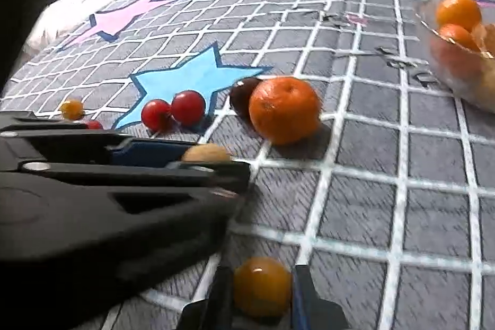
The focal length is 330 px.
Query: Could you estimate how far the grey checked cloth is from the camera (centimetres)? Leave out the unit.
Result: 13.1
Query: Give me the width of the orange at 284,106, please. Answer in centimetres. Leave out the unit.
Result: 3.8
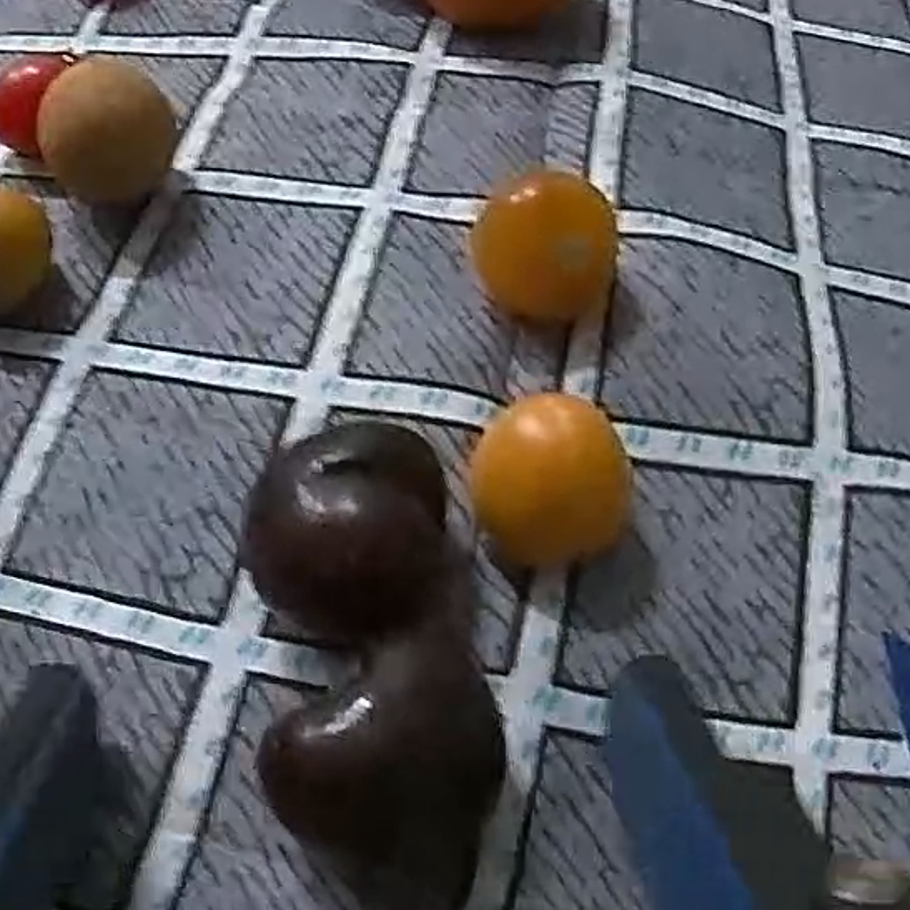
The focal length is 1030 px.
Query: Could you estimate how far the dark cherry at 350,509 is from the camera (centimetres)? Leave out the unit.
Result: 11.9
Query: Give me the width of the dark cherry at 350,509, please. Answer in centimetres. Leave out the unit.
Result: 2.5
